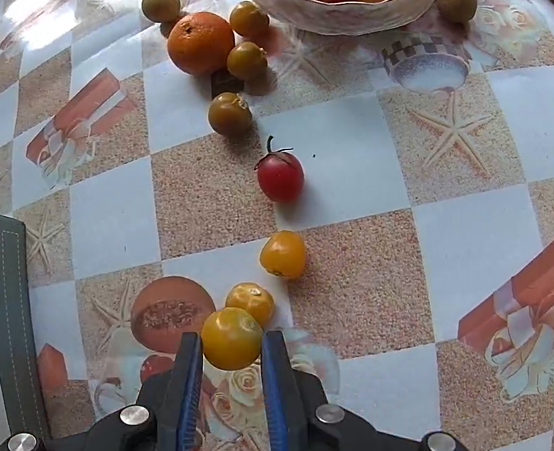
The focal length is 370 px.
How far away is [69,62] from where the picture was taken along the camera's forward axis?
0.24 meters

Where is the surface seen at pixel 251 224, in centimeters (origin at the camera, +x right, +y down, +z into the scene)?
(-1.3, 0.0, 18.6)

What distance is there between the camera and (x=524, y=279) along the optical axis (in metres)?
0.15

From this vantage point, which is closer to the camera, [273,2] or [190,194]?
[273,2]

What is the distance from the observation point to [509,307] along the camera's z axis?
0.15 meters

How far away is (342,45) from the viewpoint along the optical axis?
7.49 inches

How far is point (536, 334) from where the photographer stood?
0.14 m

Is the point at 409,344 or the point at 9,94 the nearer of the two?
the point at 409,344

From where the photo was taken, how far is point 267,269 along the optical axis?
165 mm

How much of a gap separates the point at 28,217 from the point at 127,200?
9.4 centimetres

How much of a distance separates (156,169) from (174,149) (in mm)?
16

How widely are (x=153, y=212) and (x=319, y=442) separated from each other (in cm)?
16.2

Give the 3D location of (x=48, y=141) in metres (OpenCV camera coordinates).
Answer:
(-0.165, -0.065, 0.231)

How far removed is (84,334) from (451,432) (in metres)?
0.21

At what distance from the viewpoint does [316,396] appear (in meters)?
0.09

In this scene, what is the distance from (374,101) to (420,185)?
0.05 meters

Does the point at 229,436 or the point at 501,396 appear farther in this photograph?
the point at 229,436

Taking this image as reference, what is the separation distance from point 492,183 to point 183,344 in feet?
0.52

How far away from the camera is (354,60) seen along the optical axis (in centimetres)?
18.7

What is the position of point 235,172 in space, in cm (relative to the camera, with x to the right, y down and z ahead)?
(-2.1, -2.8, 19.2)

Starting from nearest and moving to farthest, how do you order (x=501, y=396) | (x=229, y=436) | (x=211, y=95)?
(x=501, y=396), (x=229, y=436), (x=211, y=95)

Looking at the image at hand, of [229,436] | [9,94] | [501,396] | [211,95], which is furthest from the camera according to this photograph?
[9,94]

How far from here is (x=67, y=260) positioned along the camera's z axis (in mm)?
210
